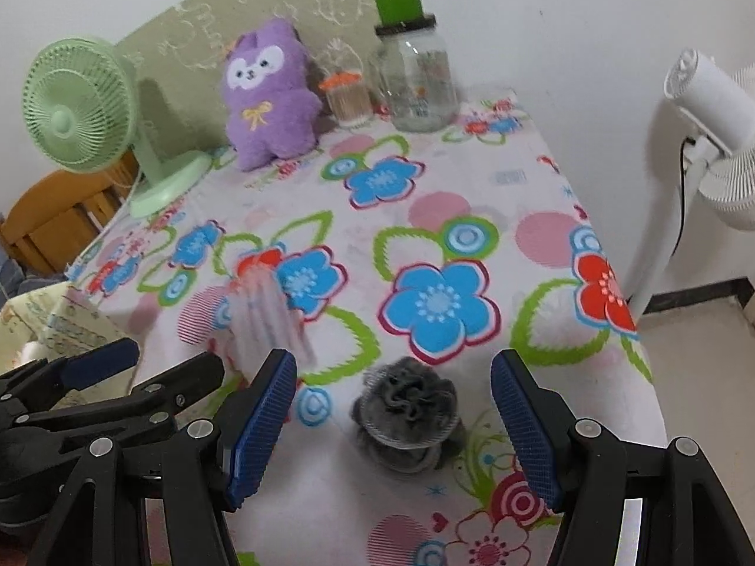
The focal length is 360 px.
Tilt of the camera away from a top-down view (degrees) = 44
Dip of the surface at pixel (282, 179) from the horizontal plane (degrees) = 0
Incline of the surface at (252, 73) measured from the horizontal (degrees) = 42
